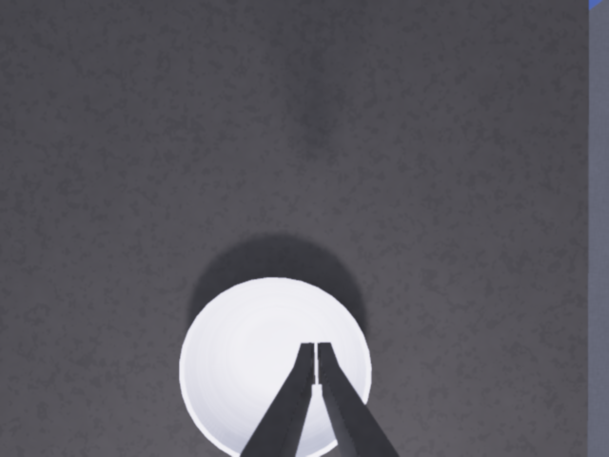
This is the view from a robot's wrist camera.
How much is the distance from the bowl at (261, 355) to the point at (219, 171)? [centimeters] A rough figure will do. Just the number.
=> 14
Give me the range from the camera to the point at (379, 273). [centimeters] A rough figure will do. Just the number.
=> 28
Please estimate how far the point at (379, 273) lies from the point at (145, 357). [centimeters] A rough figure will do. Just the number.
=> 19
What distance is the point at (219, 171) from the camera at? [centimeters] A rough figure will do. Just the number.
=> 28
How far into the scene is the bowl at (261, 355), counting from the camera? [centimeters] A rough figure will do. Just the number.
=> 28
